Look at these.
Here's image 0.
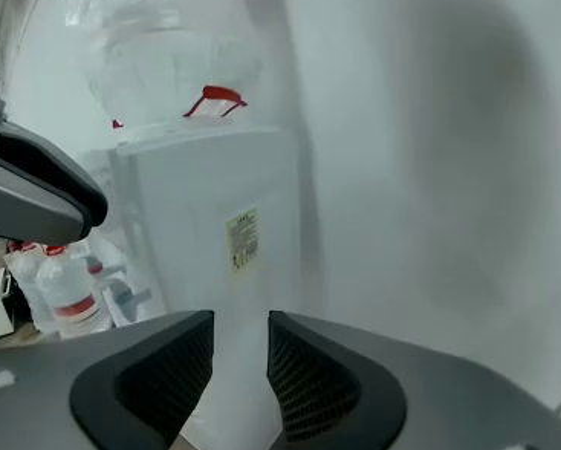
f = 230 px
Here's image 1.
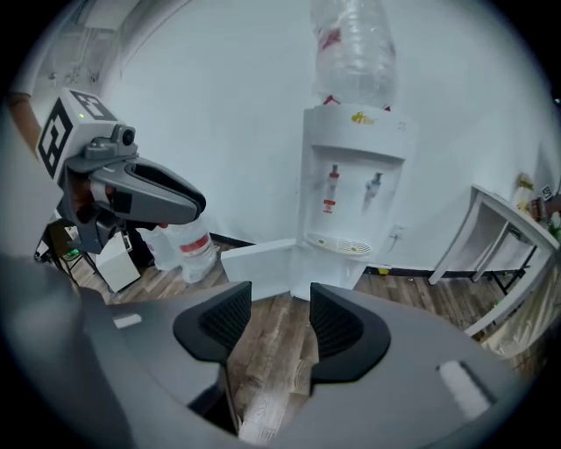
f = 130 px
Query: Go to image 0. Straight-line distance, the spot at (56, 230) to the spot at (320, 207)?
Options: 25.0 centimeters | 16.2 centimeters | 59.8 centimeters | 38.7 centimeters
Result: 38.7 centimeters
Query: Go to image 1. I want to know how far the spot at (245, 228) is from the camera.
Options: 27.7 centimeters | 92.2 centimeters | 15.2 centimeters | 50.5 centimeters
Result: 92.2 centimeters
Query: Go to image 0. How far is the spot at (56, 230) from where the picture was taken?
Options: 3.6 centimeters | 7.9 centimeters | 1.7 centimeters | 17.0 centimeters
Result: 7.9 centimeters
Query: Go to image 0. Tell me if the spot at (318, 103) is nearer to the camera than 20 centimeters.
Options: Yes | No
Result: No
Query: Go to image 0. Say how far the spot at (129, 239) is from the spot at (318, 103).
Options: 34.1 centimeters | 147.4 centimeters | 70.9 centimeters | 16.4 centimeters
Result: 34.1 centimeters
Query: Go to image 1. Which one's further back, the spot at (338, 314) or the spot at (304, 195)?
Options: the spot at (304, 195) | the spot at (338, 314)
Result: the spot at (304, 195)
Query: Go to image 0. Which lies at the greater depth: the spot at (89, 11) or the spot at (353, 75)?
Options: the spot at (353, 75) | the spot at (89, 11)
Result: the spot at (353, 75)
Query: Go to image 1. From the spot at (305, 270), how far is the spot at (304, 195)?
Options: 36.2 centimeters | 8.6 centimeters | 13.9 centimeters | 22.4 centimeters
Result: 36.2 centimeters
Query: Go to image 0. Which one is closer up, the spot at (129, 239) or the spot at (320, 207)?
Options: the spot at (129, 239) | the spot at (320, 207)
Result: the spot at (129, 239)
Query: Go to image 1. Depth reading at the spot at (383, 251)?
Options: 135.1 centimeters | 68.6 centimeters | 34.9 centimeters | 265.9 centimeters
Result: 68.6 centimeters
